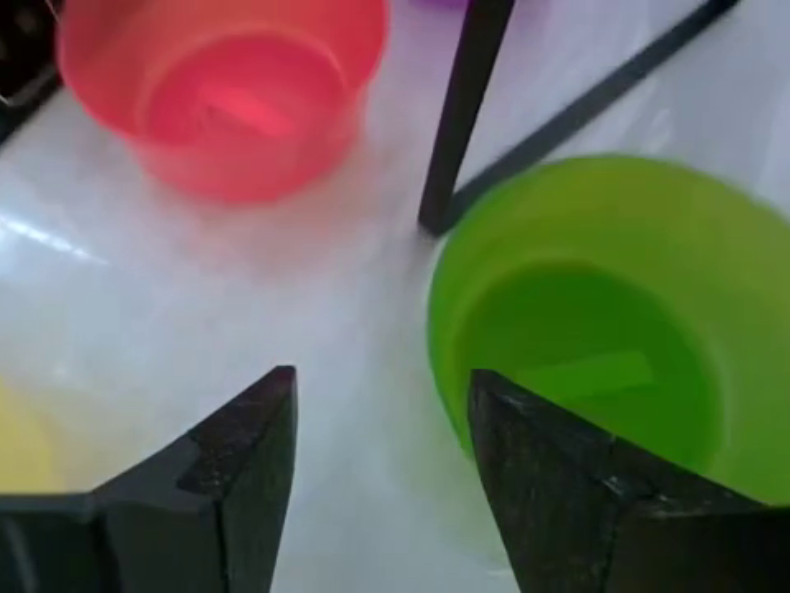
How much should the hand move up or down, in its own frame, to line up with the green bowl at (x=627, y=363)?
down 1.1 inches
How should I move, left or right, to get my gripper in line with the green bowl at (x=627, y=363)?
right
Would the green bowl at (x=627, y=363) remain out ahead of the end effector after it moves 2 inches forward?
yes
